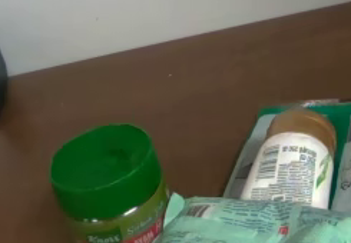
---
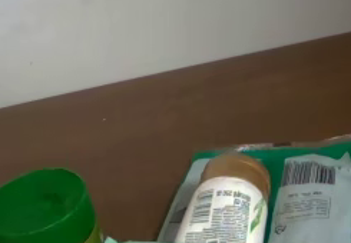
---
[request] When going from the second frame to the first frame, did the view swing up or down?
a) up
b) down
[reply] b) down
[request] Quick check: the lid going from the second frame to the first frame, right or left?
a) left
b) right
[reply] b) right
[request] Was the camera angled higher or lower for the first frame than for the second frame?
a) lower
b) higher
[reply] a) lower
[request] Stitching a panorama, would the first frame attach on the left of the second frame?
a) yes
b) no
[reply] a) yes
